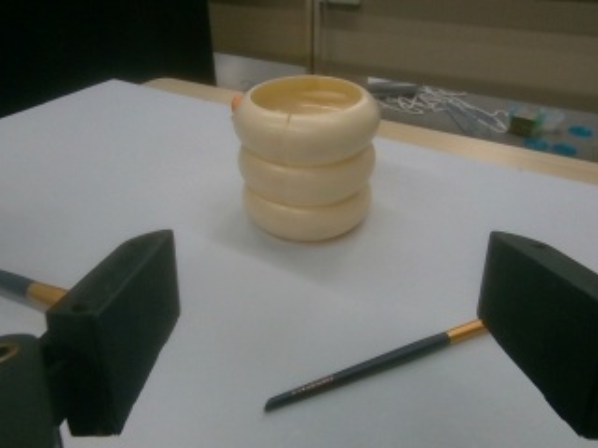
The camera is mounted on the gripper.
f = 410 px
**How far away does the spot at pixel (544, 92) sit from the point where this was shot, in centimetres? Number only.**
140.9

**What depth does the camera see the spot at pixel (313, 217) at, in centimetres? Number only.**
29.0

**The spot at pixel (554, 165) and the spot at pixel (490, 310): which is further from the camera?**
spot at pixel (554, 165)

